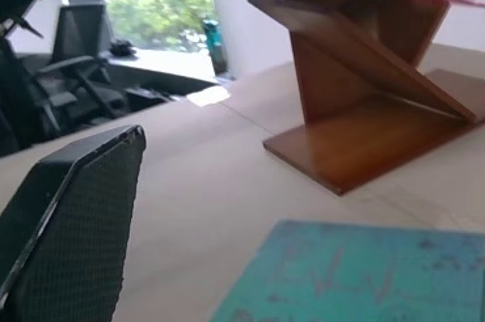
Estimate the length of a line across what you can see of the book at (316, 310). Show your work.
Physical size ≈ 16.9 cm
Endpoints: (216, 310), (483, 310)
Size in the image = 483 - 216 = 267 px
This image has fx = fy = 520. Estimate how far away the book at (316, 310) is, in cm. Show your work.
Distance from the camera = focal length · physical size / size in the image = 520 · 16.9 / 267 = 32.9 cm
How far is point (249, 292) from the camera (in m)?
0.361
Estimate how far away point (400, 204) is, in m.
0.468
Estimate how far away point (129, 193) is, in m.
0.093
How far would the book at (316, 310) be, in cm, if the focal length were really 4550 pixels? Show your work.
Distance from the camera = focal length · physical size / size in the image = 4550 · 16.9 / 267 = 288.0 cm
